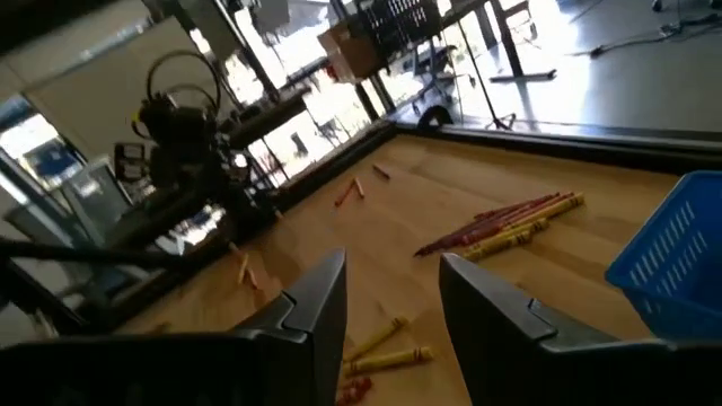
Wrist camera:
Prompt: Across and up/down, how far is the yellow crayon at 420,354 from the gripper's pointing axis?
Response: 3.2 centimeters to the right and 16.6 centimeters down

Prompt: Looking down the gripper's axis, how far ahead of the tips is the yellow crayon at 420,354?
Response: ~14.2 centimeters

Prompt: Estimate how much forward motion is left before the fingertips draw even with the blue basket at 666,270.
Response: ~11.0 centimeters

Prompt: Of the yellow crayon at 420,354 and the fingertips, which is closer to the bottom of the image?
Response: the yellow crayon at 420,354

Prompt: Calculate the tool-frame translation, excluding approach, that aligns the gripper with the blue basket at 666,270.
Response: 18.2 centimeters to the right and 6.7 centimeters down

